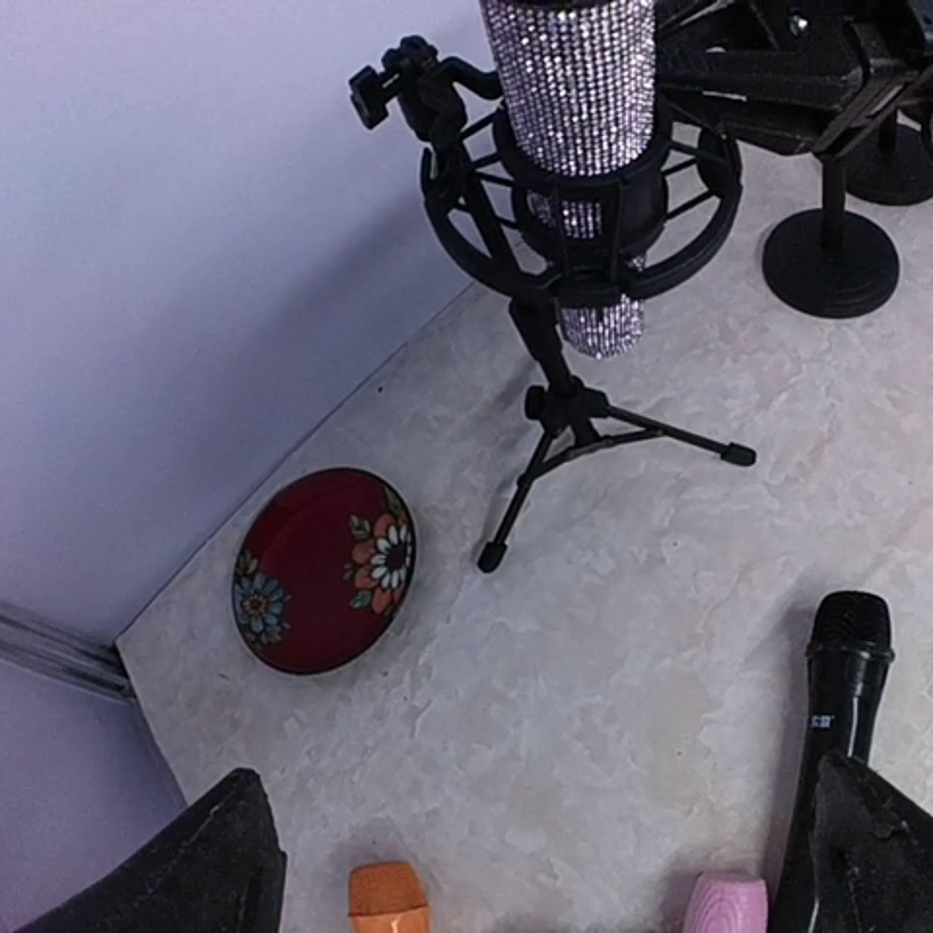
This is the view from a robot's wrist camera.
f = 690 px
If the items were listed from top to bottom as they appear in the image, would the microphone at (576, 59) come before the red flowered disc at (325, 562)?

yes

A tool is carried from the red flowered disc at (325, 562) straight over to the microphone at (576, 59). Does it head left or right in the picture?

right

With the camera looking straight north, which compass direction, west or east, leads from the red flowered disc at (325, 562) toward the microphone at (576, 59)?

east

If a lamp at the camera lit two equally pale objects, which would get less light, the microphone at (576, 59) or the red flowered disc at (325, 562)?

the red flowered disc

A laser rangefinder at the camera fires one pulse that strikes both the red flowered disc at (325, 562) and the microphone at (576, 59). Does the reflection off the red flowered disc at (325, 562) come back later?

yes

